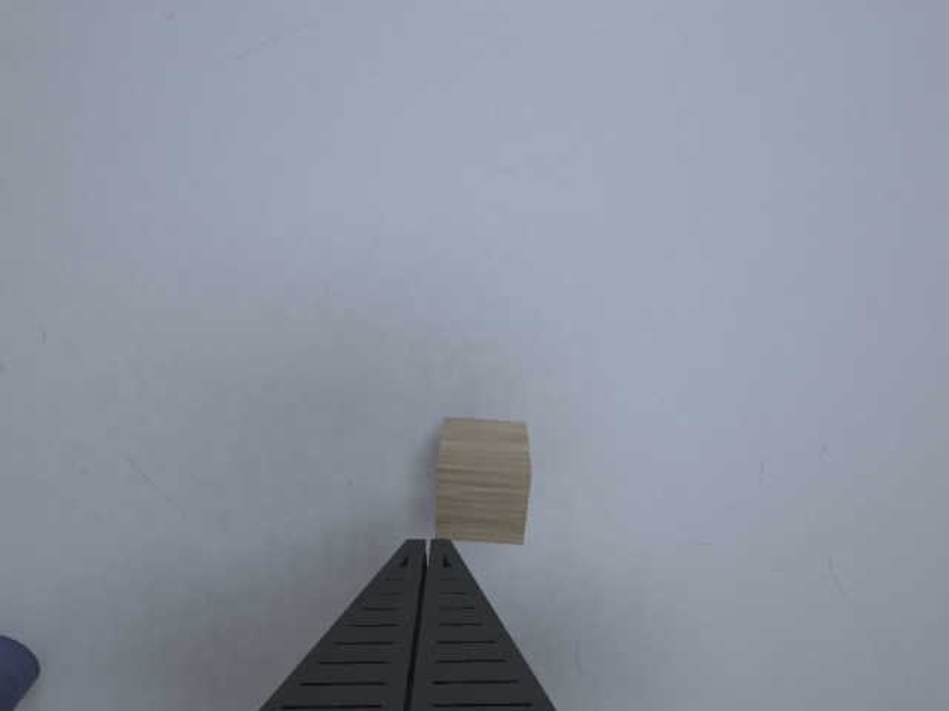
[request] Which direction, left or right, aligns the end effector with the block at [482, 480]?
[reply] Right
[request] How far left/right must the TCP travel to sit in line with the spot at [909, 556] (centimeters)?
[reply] Right by 14.9 cm
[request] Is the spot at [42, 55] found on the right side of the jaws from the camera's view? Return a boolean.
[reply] False
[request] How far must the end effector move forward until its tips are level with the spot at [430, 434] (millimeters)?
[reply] 41 mm
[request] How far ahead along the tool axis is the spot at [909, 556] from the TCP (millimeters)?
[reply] 37 mm
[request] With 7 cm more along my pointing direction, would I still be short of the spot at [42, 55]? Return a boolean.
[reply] False
